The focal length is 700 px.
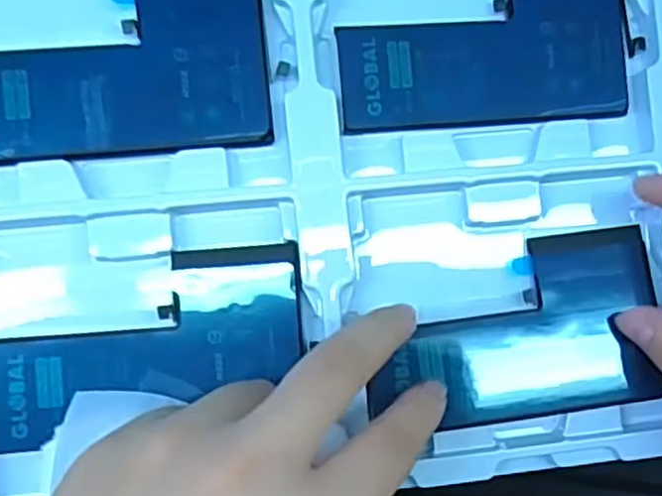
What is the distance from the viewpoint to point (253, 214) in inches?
10.12

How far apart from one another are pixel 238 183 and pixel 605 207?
0.457ft

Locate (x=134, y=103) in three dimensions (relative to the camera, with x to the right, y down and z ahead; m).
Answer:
(-0.068, -0.050, 0.259)

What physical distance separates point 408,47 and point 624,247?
0.111 meters

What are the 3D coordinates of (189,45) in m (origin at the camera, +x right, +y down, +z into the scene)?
(-0.050, -0.072, 0.262)

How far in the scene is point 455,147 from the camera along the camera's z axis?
258mm

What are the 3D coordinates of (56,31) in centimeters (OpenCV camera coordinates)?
(-9.5, -7.5, 26.1)

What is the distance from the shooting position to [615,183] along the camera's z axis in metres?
0.261

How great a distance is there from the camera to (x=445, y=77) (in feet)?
0.852

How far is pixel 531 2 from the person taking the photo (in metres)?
0.263

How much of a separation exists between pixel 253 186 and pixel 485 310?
0.097 meters

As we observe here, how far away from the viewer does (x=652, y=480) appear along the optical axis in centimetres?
37.6

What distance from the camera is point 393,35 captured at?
0.858 ft

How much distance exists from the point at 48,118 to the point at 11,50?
0.085 feet

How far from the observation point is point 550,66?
25.9 cm

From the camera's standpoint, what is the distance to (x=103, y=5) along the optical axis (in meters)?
0.263

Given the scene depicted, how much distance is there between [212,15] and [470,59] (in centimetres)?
9.5

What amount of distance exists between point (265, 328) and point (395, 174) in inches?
2.88
